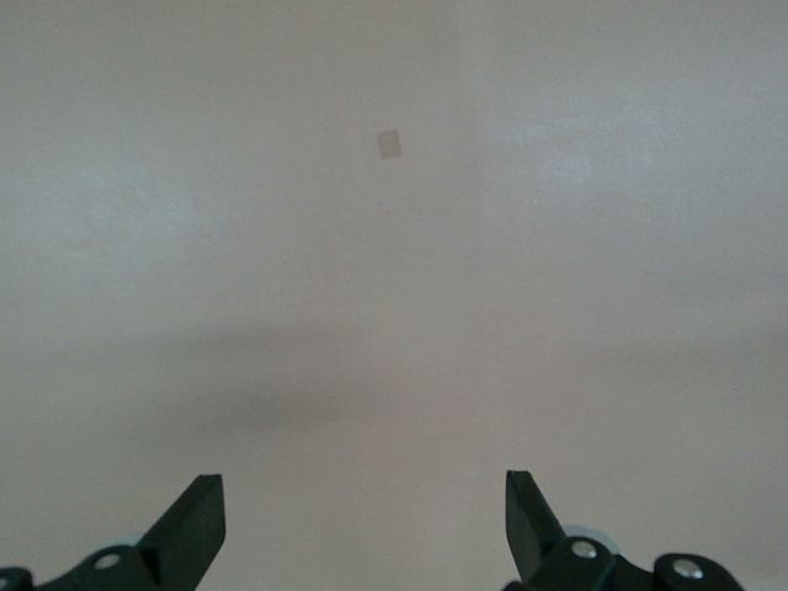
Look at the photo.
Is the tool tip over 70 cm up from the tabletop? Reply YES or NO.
NO

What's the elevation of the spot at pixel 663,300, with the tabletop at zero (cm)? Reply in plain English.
It's 0.0 cm up.

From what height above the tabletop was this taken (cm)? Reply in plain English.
It's 56.1 cm up.

